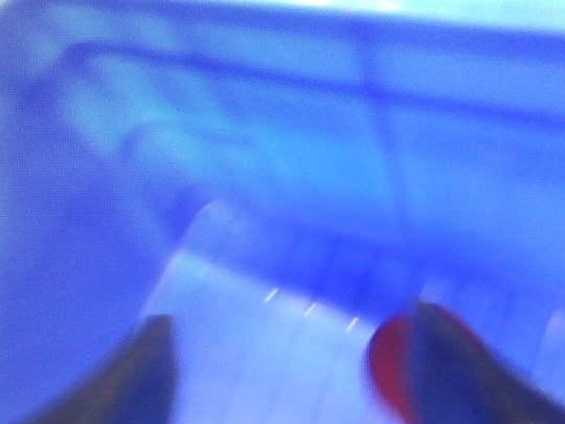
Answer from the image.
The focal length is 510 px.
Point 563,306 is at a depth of 9 inches.
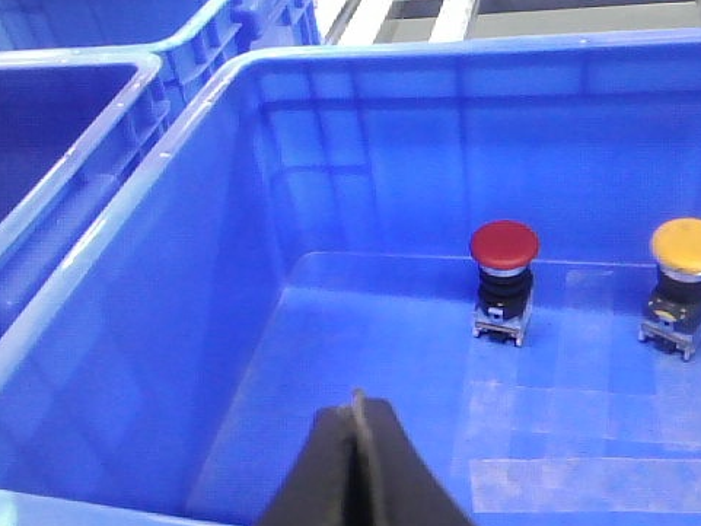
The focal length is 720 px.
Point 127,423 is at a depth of 13 inches.
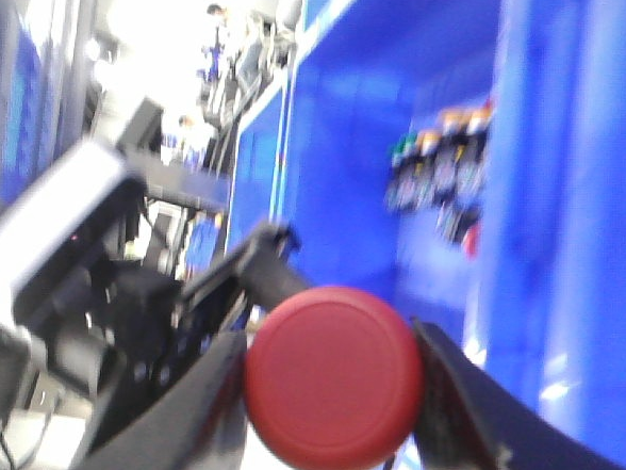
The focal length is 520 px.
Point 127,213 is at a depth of 8 inches.
